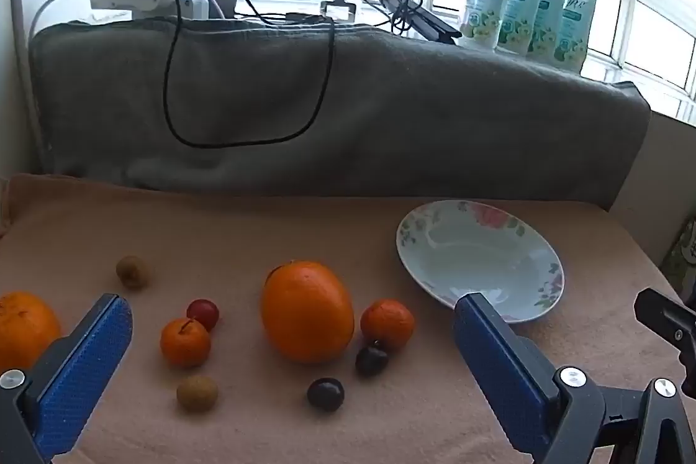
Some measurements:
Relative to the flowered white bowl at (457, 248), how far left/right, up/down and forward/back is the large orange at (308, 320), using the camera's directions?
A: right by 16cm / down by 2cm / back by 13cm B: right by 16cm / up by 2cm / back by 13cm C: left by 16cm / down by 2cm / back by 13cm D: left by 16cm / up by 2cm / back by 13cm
C
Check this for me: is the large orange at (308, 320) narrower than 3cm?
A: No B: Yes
A
